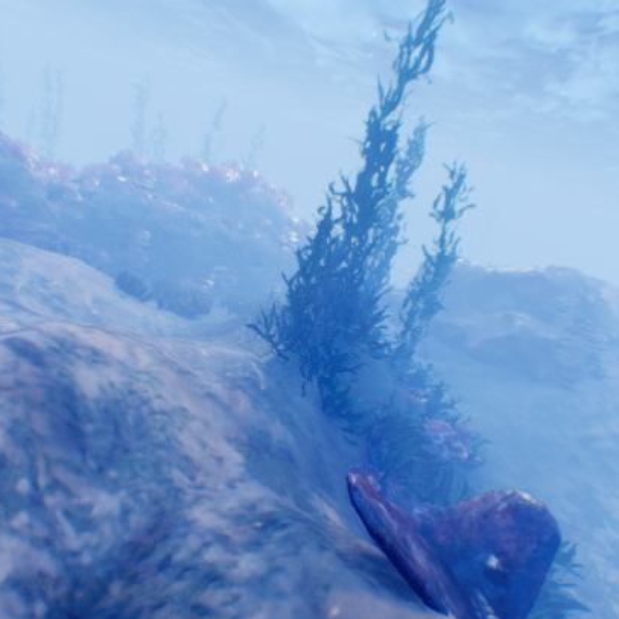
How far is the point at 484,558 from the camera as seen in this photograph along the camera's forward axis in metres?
6.14

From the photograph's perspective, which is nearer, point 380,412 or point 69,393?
point 69,393

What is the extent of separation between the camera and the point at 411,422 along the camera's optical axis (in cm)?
1021

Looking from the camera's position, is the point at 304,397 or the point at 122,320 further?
the point at 122,320

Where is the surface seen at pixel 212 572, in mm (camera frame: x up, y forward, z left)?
(-2210, 3867, 823)

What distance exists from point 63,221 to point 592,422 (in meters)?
18.3

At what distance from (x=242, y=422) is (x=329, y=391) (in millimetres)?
3068

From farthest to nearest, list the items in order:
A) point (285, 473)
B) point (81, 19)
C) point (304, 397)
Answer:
point (81, 19), point (304, 397), point (285, 473)

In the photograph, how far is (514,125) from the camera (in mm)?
37193

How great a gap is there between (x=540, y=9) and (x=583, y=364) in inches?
492

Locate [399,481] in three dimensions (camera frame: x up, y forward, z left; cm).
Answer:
(-333, 934, -168)

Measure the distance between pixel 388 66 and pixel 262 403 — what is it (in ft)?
96.6

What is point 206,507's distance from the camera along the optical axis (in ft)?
15.0

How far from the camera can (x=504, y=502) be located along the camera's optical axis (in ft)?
21.7

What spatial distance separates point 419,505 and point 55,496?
6788mm

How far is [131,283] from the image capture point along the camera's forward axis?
13412 mm

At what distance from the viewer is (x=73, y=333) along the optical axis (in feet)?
17.4

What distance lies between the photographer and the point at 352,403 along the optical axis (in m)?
9.13

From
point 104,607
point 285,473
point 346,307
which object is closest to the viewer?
point 104,607

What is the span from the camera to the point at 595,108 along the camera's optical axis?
1107 inches

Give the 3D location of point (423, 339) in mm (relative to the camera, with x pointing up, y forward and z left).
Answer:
(-1267, 19295, -4299)

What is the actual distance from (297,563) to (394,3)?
76.8ft

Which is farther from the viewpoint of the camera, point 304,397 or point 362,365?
point 362,365
